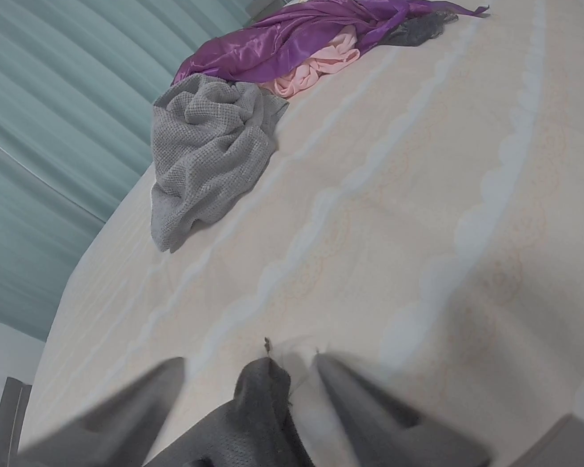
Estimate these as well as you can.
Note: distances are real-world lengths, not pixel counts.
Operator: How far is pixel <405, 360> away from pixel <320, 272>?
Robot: 6.1cm.
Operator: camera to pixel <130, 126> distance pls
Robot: 105.2cm.
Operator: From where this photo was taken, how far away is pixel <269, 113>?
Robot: 27.6cm.
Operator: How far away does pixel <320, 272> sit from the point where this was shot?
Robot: 12.5cm.
